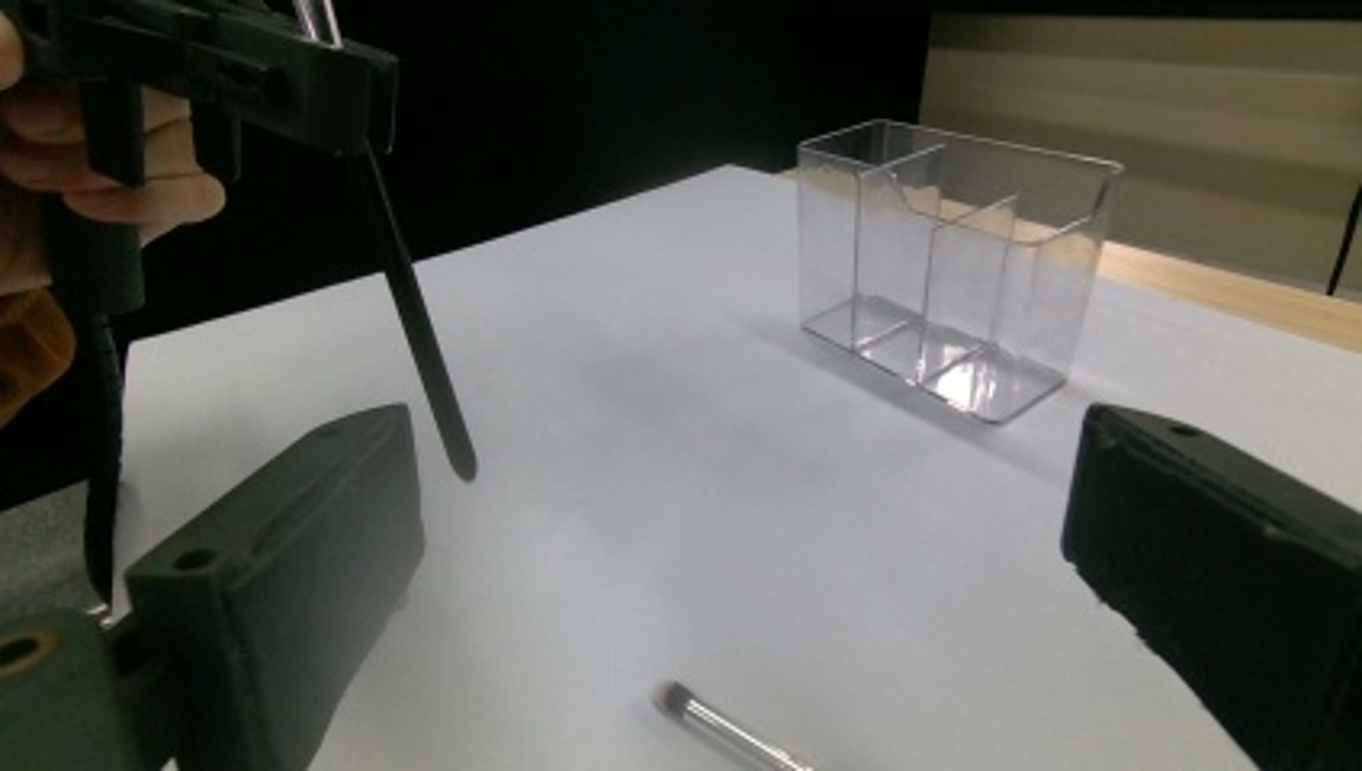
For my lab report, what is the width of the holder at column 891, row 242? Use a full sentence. The width across the holder at column 891, row 242 works out to 0.131 m.
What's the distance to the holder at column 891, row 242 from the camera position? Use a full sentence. The camera sees the holder at column 891, row 242 at a depth of 0.305 m.
